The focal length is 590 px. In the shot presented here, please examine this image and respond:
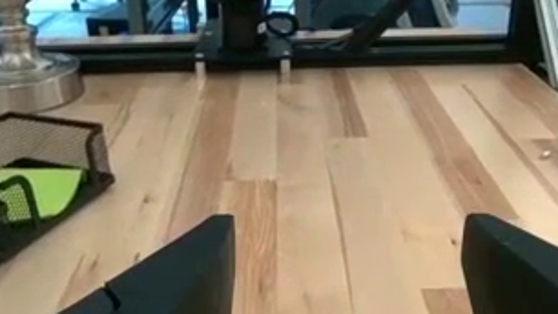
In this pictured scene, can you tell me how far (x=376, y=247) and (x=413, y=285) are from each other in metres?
0.045

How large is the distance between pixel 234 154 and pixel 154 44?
339 mm

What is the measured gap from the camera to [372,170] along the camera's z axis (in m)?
0.501

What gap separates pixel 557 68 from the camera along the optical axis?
676mm

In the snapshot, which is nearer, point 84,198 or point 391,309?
point 391,309

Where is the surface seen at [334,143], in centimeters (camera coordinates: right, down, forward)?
(5.3, -1.3, 55.3)

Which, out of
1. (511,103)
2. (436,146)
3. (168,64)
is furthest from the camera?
(168,64)

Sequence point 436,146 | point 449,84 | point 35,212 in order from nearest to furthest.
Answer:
point 35,212
point 436,146
point 449,84

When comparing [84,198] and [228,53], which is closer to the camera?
[84,198]

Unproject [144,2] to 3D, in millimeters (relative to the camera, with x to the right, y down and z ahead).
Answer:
(-498, -575, 2202)

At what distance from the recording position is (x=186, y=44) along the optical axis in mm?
808

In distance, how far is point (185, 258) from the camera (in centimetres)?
8.6

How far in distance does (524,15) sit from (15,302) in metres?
0.663

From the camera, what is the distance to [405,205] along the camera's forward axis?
0.449 m

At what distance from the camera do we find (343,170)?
1.660 ft

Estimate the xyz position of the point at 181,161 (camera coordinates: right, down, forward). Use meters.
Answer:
(-0.086, 0.004, 0.530)

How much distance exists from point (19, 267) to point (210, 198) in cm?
14.5

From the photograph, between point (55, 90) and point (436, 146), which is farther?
point (55, 90)

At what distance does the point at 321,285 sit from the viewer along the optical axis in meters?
0.367

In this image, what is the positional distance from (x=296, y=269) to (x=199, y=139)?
0.224 m

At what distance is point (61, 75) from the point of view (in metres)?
0.661

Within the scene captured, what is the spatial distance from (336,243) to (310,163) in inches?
4.88

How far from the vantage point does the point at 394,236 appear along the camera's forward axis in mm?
414
